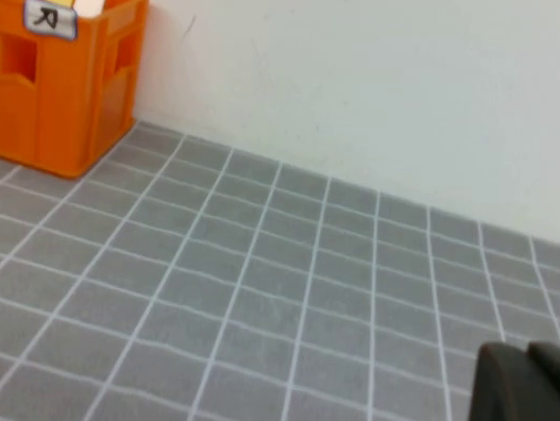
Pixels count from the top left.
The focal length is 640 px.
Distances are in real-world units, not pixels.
[INFO] the point at (270, 142) to the point at (242, 291) dist: 8.1 inches
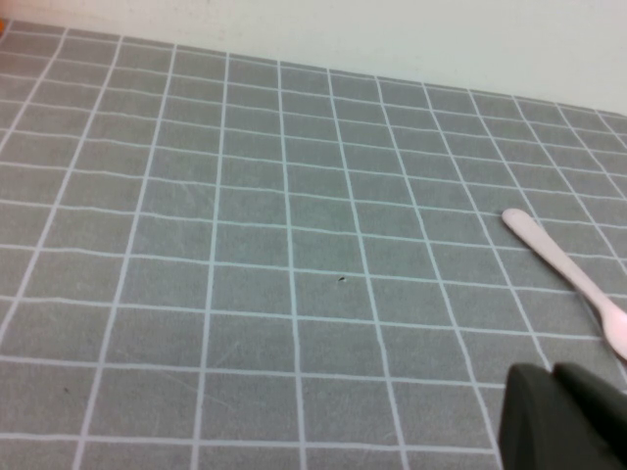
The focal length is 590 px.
[INFO] the point at (23, 376) to the point at (621, 133) dist: 22.2 inches
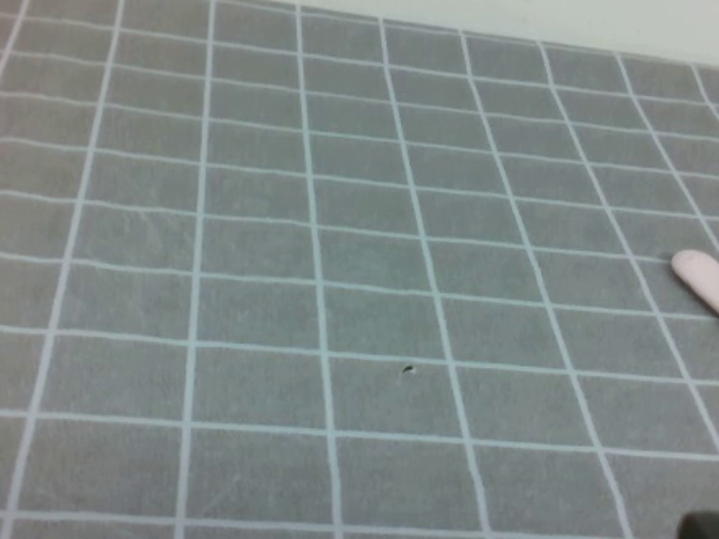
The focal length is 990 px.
[INFO] the point at (679, 365) to the point at (74, 401) dist: 9.2 inches
